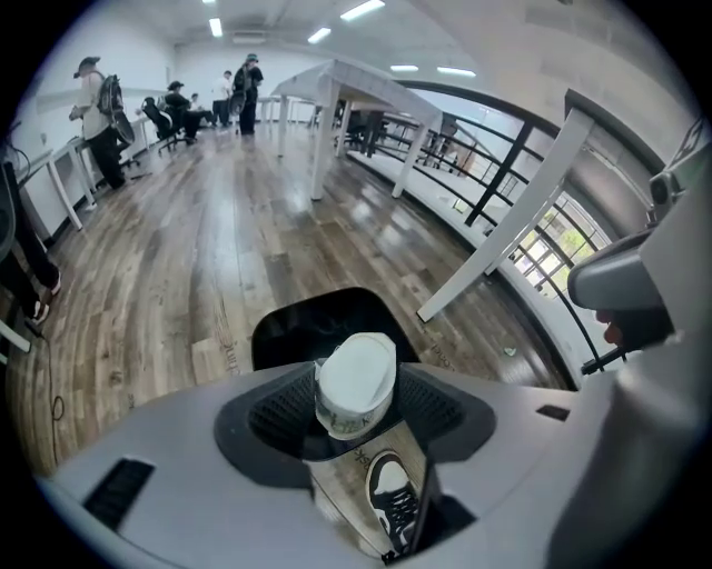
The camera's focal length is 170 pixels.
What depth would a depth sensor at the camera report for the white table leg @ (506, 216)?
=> 28.5 centimeters
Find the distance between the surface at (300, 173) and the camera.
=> 119.7 centimeters
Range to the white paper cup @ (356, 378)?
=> 8.4 centimeters
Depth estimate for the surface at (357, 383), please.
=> 8.2 centimeters
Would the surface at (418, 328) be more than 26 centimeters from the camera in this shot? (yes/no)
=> Yes
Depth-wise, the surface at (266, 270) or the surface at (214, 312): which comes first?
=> The surface at (214, 312)
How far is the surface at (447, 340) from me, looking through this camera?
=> 58.2 centimeters
